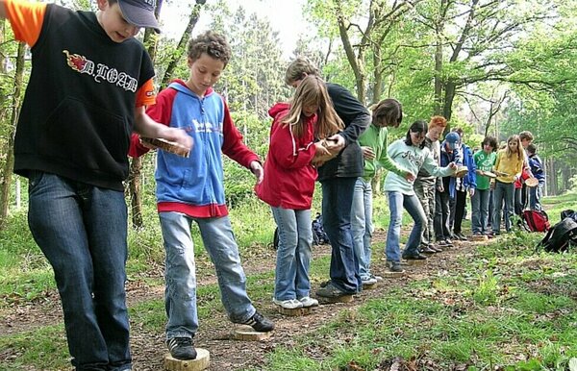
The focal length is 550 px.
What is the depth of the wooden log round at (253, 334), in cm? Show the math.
Edge pixels: (233, 331), (270, 335)
True size ~ 28.3 cm
Size in pixels = sqrt((270 - 233)**2 + (335 - 331)**2) = 37 px
Depth = focal length * true size / size in pixels = 550 * 28.3 / 37 = 420.7 cm
